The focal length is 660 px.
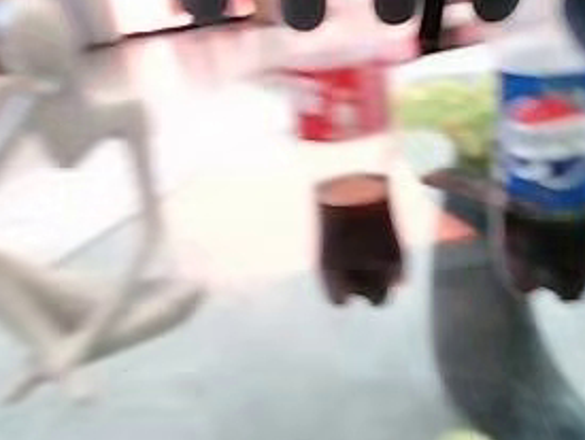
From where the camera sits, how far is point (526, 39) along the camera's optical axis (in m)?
0.31

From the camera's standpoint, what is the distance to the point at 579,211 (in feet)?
1.10

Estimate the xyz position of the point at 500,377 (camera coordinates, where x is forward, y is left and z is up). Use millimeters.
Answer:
(317, -101, -76)

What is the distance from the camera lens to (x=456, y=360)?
0.33 metres

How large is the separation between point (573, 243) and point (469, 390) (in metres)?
0.10

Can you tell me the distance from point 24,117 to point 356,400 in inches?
8.35

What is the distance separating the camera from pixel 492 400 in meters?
0.30

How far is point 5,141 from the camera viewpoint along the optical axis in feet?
1.08

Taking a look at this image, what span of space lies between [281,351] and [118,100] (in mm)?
162

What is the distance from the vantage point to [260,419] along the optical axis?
318 millimetres

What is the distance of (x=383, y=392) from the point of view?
0.32 meters

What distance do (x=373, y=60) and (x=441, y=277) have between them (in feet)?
0.46

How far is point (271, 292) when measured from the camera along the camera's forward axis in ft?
1.32

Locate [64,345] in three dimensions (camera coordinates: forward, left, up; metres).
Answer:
(0.369, 0.120, -0.066)

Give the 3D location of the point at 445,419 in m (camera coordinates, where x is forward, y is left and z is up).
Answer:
(0.299, -0.069, -0.090)

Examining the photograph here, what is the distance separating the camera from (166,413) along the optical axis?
33.2cm
